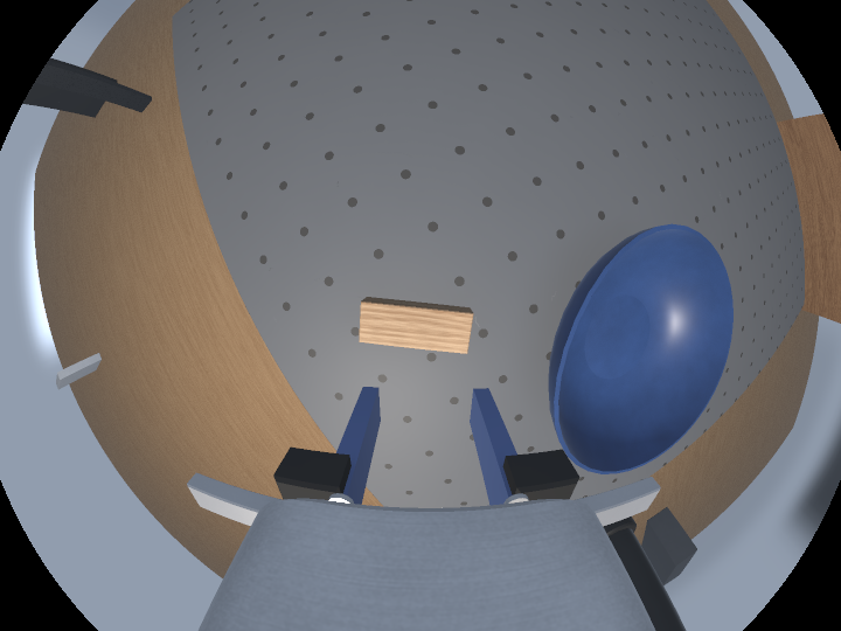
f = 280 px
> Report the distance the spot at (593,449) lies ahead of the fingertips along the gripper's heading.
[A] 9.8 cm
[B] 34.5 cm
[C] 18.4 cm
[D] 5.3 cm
[D] 5.3 cm
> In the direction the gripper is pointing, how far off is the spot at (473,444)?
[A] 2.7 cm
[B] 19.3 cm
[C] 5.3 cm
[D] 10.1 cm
[D] 10.1 cm
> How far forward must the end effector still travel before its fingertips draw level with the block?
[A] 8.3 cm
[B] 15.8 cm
[A] 8.3 cm
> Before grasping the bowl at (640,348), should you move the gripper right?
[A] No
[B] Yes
[B] Yes
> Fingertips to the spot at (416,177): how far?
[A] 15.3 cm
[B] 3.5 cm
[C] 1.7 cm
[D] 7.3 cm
[A] 15.3 cm
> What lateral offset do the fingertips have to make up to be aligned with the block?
left: 0.6 cm
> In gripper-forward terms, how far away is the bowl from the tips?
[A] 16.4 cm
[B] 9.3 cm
[B] 9.3 cm
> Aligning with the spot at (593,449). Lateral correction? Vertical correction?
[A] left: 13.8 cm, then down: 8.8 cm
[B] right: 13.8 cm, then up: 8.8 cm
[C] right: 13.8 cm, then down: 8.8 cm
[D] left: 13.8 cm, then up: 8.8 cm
[C] right: 13.8 cm, then down: 8.8 cm
